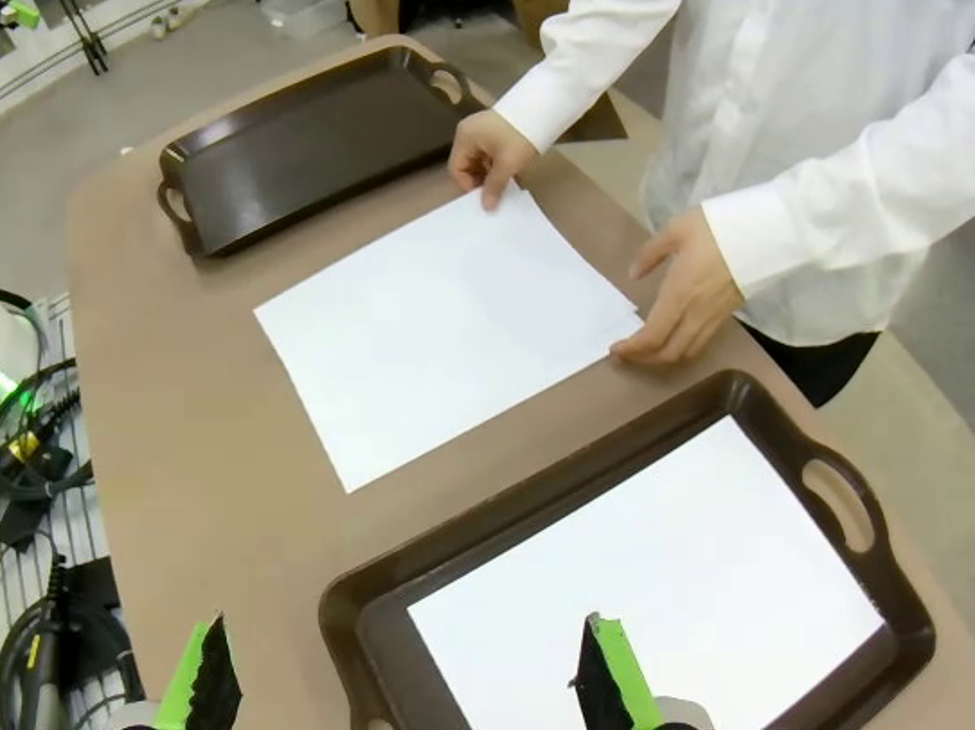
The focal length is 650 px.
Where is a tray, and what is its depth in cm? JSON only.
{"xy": [389, 673], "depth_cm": 44.2}
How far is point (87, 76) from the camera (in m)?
3.215
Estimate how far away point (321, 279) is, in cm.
64.9
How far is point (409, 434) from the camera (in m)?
0.540
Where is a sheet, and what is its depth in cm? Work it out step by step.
Pixel: (457, 317)
Edge pixels: (301, 400), (576, 253)
Apparent span = √((576 − 301)² + (400 − 253)²) = 312 px
True span ≈ 29.8 cm
Depth = focal length × true span ÷ apparent span = 650 × 29.8 ÷ 312 = 62.1 cm
